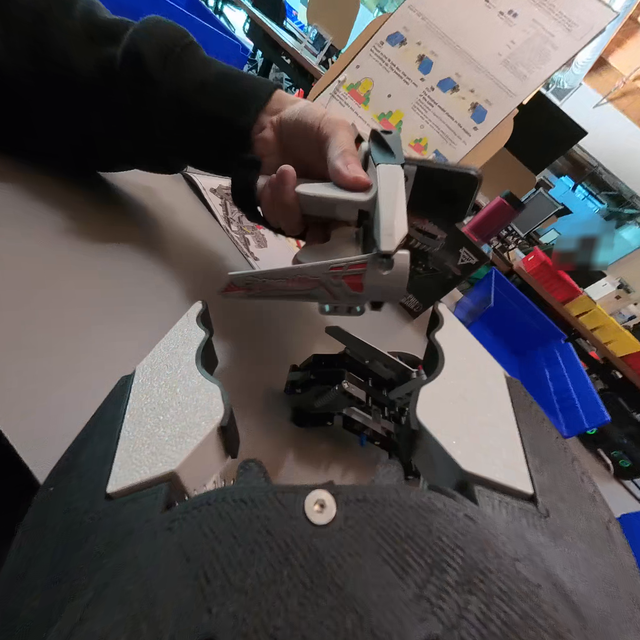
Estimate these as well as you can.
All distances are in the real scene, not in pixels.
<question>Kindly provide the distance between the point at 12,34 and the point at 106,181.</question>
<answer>10.2 centimetres.</answer>
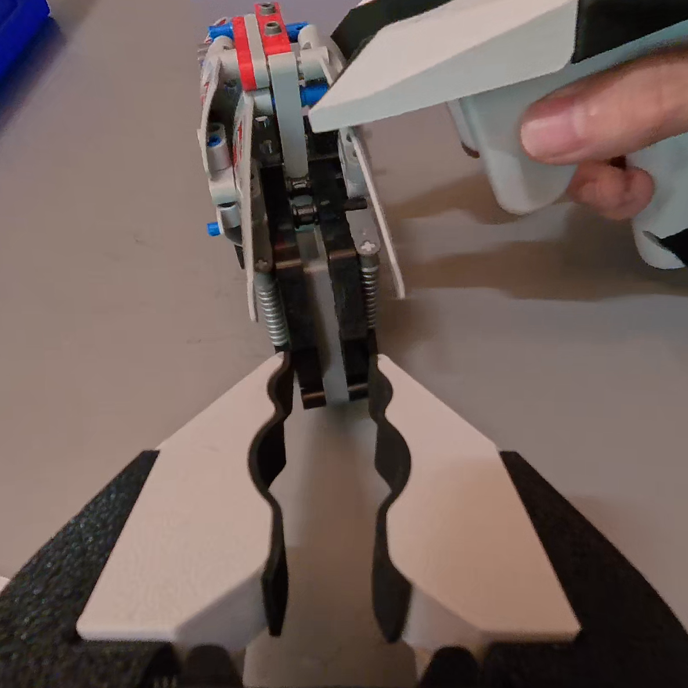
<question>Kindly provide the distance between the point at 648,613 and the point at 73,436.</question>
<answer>19.1 centimetres.</answer>
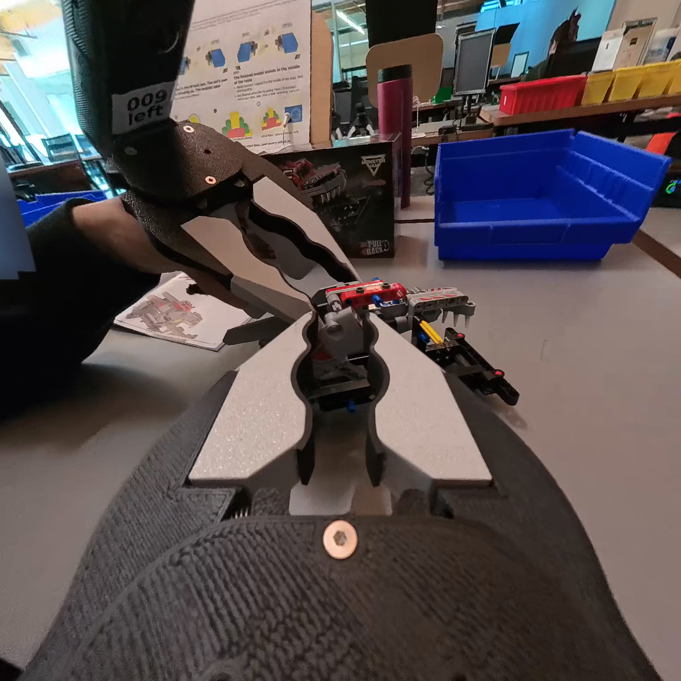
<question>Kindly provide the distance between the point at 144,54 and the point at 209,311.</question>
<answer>25.8 centimetres.</answer>
